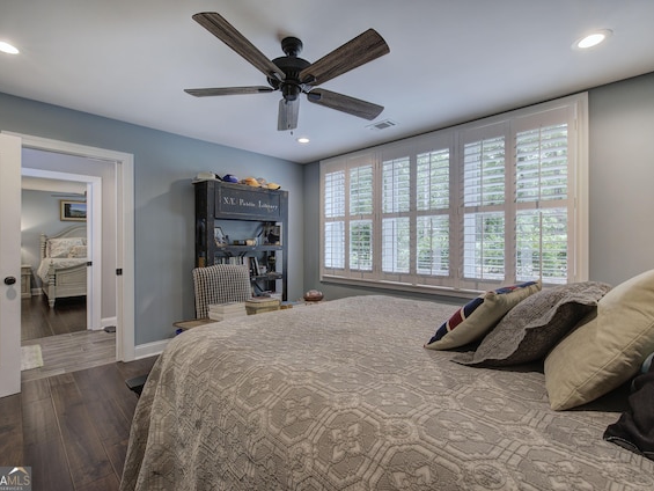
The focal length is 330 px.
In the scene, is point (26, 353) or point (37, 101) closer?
point (37, 101)

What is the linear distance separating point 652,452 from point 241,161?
4534 mm

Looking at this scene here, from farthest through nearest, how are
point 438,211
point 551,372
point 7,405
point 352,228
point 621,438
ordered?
point 352,228, point 438,211, point 7,405, point 551,372, point 621,438

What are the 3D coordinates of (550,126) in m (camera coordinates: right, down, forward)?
(1.97, -1.05, 2.86)

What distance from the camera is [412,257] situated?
387cm

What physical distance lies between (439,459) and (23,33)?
3063mm

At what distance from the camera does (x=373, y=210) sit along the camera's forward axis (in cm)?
428

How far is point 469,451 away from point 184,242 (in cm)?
388

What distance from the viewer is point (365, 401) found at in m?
0.88

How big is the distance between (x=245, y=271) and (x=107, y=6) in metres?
2.37

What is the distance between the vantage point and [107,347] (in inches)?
160

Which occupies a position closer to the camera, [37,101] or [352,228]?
[37,101]

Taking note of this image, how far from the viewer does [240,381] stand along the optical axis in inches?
45.1

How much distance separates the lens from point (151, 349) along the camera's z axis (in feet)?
12.1

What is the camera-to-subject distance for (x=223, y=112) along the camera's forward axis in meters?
3.22

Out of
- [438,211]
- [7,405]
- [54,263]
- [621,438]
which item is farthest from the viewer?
[54,263]

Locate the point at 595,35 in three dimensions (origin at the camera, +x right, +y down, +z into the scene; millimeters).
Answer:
(1662, -1299, 2002)

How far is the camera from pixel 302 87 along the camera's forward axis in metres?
2.09

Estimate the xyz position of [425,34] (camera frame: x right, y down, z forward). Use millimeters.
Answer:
(615, -1318, 2026)

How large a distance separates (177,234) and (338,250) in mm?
2145

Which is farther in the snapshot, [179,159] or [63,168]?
[63,168]

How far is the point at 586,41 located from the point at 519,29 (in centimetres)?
49

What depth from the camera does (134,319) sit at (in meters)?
3.58
